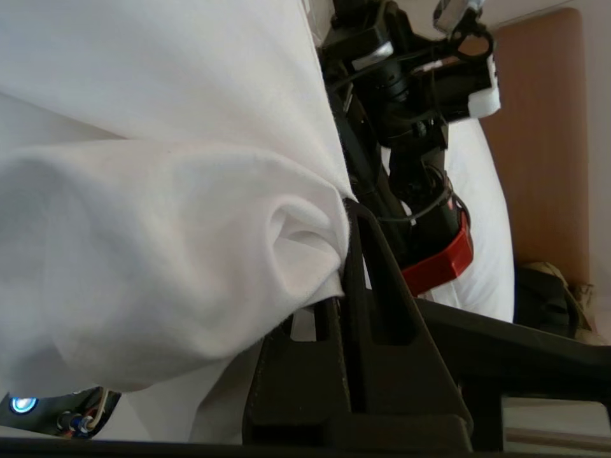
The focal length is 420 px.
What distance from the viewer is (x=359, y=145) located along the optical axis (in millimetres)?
404

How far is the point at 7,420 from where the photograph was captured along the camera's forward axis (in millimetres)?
257

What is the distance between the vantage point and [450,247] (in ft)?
1.566

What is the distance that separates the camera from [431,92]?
35.9 centimetres

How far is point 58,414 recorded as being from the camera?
288 millimetres

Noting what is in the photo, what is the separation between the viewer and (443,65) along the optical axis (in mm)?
351

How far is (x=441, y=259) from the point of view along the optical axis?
0.488 meters

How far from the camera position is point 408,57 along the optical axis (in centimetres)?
34.9

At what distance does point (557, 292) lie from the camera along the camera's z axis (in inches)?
41.97
